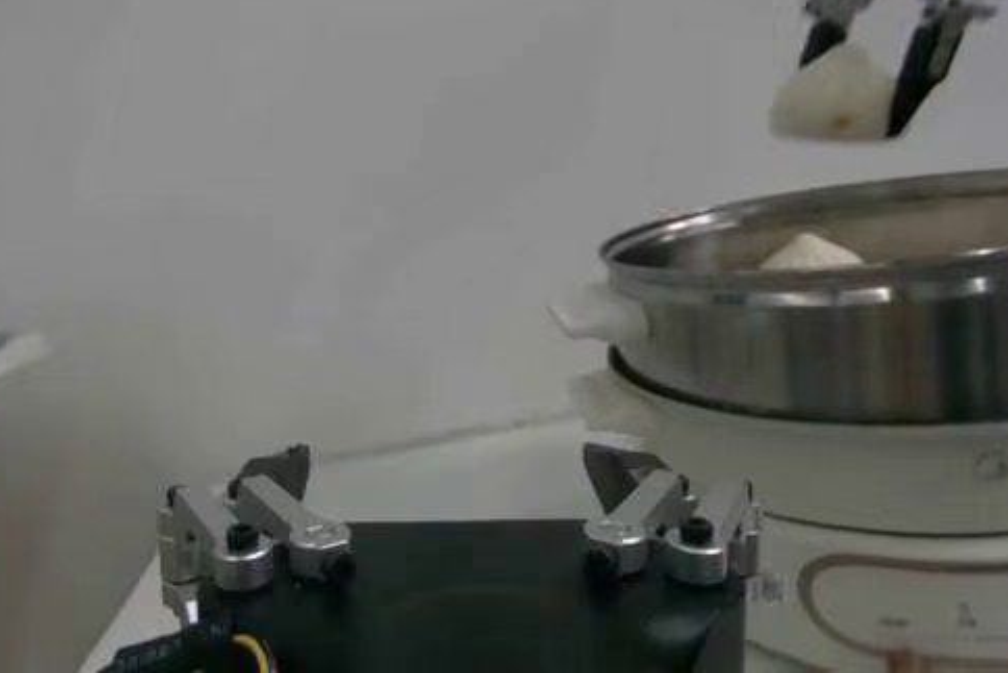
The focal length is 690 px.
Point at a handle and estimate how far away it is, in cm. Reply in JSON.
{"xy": [598, 315], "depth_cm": 39.4}
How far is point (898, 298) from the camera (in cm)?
28.1
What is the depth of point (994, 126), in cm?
68.6
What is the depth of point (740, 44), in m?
0.678
